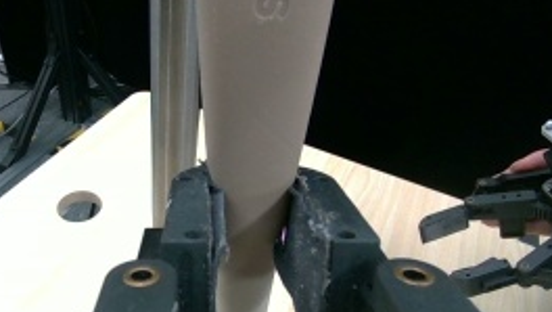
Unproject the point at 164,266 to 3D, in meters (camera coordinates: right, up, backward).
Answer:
(-0.018, -0.018, -0.070)

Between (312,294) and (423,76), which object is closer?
(312,294)

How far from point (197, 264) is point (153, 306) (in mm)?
14

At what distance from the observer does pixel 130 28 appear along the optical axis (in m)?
1.47

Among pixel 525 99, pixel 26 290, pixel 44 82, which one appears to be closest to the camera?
pixel 26 290

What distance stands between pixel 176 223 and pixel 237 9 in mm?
38

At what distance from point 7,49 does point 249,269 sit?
183.5 centimetres

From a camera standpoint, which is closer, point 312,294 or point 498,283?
point 312,294

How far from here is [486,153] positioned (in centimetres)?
117.1

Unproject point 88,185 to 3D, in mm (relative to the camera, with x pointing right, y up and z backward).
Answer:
(-225, -35, -520)

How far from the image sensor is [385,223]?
0.56m

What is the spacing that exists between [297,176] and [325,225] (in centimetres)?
2.4

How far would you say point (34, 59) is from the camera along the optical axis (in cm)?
160.6

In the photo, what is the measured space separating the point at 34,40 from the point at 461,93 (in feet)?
4.58

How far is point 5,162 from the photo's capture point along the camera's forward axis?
137.5 cm

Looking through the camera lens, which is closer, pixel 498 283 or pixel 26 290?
pixel 498 283

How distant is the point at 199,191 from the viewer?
0.09m

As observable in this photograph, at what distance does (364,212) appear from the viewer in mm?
560

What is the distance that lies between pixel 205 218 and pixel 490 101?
1138 mm

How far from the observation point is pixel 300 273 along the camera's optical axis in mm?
92

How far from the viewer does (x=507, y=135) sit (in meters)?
1.13

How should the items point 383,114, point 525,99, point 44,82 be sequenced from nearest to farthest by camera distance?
1. point 525,99
2. point 383,114
3. point 44,82

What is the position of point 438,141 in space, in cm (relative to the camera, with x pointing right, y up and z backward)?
(39.4, 3.5, -118.8)
